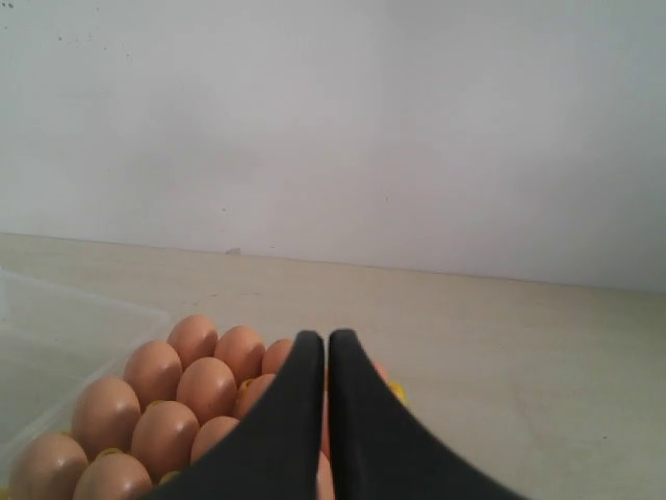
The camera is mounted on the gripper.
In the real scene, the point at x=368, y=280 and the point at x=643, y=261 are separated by 0.356 meters, point to point.
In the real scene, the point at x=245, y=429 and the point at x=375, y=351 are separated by 0.472 meters, point to point.
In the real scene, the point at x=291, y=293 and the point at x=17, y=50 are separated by 0.487 meters, point to point.
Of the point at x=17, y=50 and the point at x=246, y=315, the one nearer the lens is the point at x=246, y=315.
